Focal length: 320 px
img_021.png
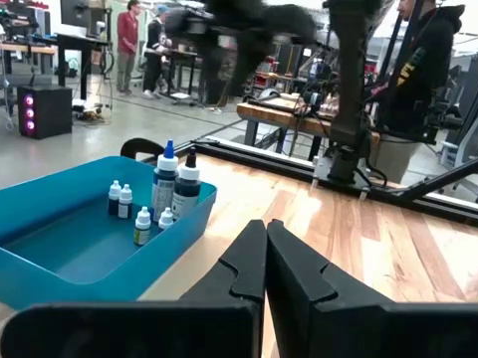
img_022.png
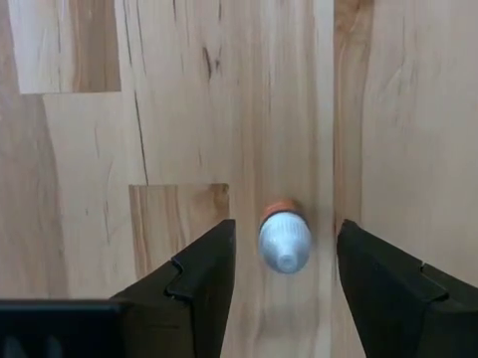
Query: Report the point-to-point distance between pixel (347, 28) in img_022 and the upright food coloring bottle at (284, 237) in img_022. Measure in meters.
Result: Around 0.096 m
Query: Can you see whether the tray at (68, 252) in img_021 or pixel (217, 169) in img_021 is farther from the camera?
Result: Pixel (217, 169) in img_021
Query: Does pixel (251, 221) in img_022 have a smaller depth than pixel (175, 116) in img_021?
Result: Yes
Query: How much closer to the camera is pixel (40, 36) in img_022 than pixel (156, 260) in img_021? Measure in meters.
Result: 0.188 m
